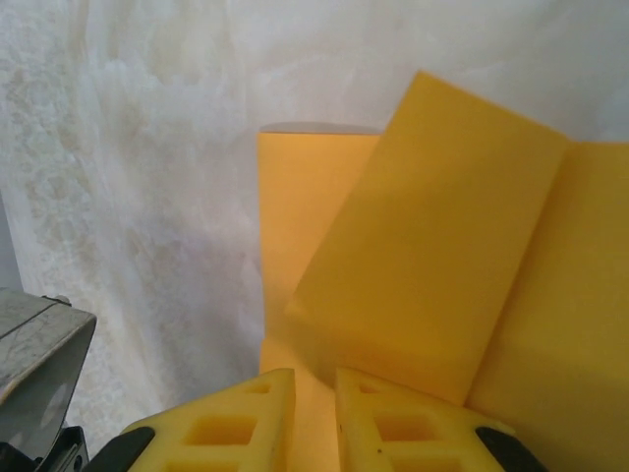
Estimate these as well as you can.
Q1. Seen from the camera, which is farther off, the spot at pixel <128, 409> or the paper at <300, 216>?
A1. The spot at pixel <128, 409>

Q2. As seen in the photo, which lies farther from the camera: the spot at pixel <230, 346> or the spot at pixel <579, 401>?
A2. The spot at pixel <230, 346>

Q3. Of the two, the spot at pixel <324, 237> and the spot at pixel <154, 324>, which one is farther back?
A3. The spot at pixel <154, 324>

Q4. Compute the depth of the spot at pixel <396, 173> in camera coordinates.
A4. About 6.9 centimeters

